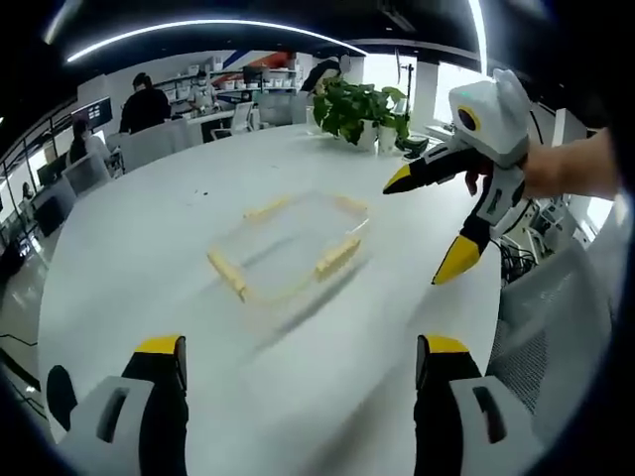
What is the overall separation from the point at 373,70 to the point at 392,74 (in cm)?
52.0

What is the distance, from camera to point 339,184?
0.463m

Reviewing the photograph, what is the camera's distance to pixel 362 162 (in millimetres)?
601

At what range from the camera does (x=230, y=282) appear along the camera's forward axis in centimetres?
16.8

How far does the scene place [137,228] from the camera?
33.7cm

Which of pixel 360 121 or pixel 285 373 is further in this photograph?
pixel 360 121

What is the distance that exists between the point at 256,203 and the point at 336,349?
30.4 centimetres

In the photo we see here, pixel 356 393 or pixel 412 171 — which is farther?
pixel 412 171

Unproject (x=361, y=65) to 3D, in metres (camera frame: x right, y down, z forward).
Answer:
(1.168, -4.200, 3.683)

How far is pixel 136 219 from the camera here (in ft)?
1.196

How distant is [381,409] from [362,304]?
121 millimetres

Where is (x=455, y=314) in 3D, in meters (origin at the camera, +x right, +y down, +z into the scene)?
(0.181, 0.095, 0.210)

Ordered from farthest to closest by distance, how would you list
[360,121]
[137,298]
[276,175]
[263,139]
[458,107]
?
[263,139]
[360,121]
[276,175]
[137,298]
[458,107]

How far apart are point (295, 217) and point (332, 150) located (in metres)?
0.439

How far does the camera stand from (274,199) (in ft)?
1.332

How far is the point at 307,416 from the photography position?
13.5 cm

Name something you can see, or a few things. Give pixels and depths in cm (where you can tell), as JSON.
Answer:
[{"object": "white worktop", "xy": [149, 238], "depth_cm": 31.2}, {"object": "clear container", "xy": [289, 248]}]

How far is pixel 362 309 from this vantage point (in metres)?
0.223
